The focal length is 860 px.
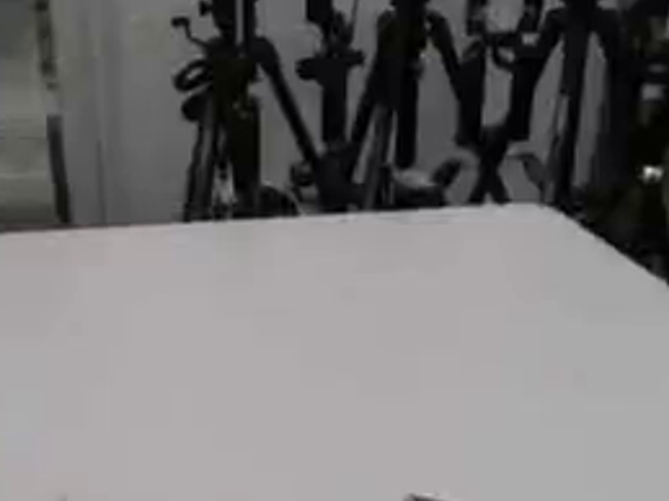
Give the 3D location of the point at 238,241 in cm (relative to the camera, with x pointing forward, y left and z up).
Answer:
(69.9, 7.9, 0.7)

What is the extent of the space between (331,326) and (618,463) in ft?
0.648

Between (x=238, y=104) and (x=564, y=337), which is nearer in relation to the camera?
(x=564, y=337)

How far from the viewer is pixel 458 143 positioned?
1470mm

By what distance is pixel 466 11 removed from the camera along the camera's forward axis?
4.780 feet

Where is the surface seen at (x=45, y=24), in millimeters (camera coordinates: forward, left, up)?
(997, 340, 264)

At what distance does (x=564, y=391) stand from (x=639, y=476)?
0.263ft

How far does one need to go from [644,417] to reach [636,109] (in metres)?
0.978

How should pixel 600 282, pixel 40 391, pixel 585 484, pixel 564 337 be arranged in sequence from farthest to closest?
pixel 600 282
pixel 564 337
pixel 40 391
pixel 585 484

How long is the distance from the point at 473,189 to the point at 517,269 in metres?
0.885

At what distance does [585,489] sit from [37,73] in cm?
129.0

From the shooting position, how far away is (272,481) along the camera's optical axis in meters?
0.375

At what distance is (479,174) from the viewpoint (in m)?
1.469

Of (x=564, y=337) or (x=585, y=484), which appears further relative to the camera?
(x=564, y=337)

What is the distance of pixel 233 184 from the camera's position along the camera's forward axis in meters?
1.239

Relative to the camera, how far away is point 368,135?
4.548ft

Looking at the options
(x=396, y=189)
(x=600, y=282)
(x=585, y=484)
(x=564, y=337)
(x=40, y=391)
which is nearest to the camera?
(x=585, y=484)

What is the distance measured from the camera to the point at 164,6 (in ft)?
5.249

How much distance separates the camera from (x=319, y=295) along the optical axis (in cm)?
59.0

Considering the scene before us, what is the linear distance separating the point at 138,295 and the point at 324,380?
0.595 ft

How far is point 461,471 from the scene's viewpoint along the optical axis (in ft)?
1.269

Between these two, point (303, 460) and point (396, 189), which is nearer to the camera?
point (303, 460)

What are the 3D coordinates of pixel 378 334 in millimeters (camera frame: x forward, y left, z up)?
(530, -25, -52)
